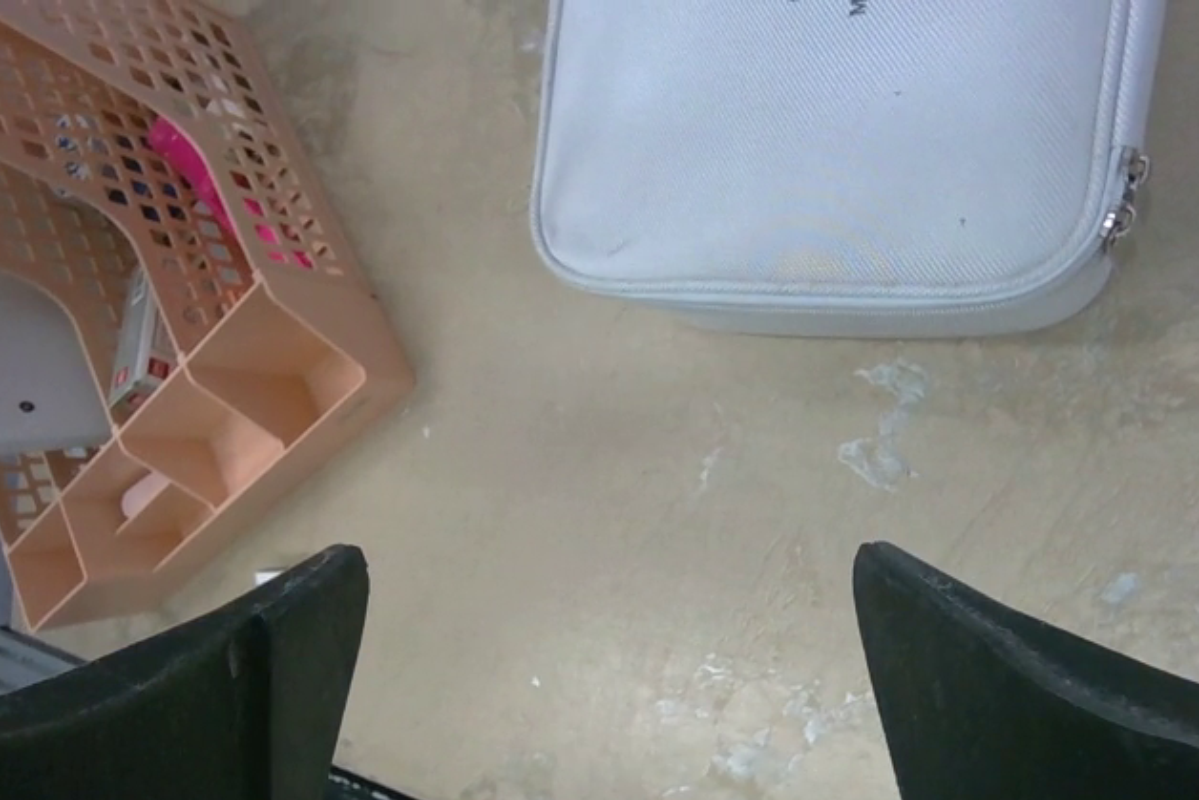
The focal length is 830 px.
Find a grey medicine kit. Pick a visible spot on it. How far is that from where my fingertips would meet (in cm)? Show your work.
Where the fingertips would meet: at (609, 557), depth ≈ 15.0 cm
Grey medicine kit: at (837, 167), depth ≈ 29.5 cm
Ahead = object depth − fingertip depth = 29.5 − 15.0 = 14.5 cm
Right of the fingertips ≈ 7.9 cm
Down from the fingertips ≈ -12.4 cm
Total distance = √(ahead² + right² + down²) = √(14.5² + 7.9² + (-12.4)²) = 20.6 cm
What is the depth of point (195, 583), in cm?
62.2
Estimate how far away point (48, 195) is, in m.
0.577
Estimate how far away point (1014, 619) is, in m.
0.104
